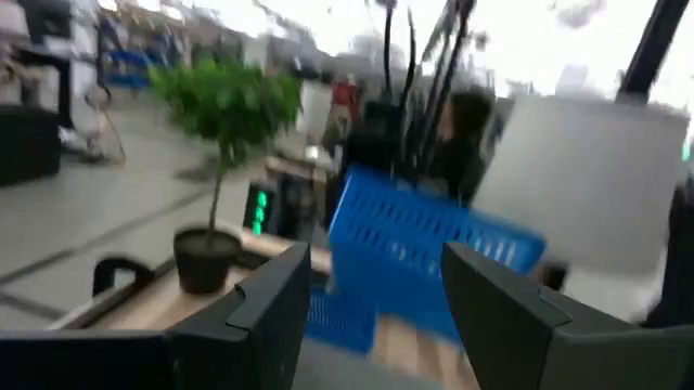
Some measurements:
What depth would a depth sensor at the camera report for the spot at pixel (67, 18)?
The depth is 3.55 metres.
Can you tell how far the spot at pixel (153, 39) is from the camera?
Maybe 4.47 metres.
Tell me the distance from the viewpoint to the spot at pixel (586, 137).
Roughly 0.42 metres.
